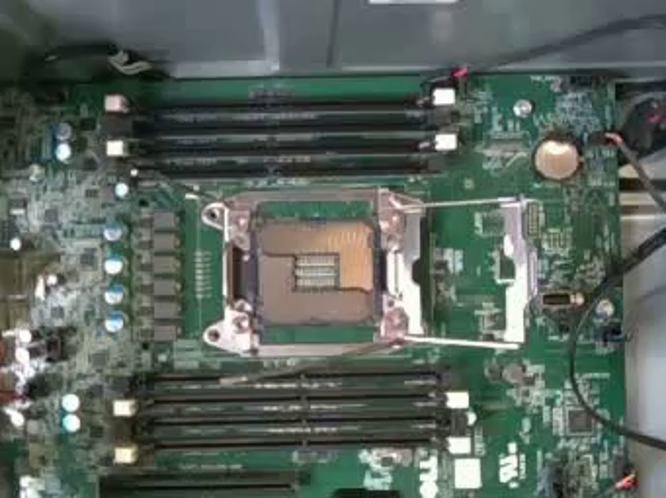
the square silver processor seen at (321, 274) est. width (metres): 0.09
distance camera to the square silver processor seen at (321, 274) (metres): 0.36
